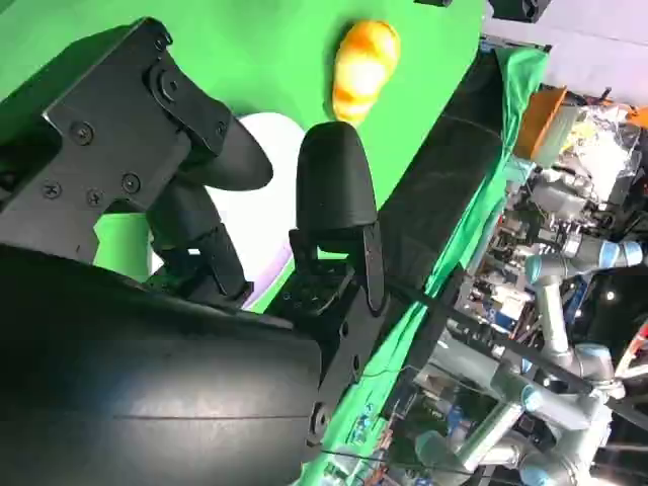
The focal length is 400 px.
[request] Which is the far one, point (137, 227) or point (582, 458)?
[reply] Point (582, 458)
[request] So how far away from us is point (280, 170) in this picture? (in cm) A rough figure will do.
[reply] 40 cm
[request] Between point (582, 458) and point (137, 227), how far is it? (in cm) A rough figure will do.
[reply] 118 cm
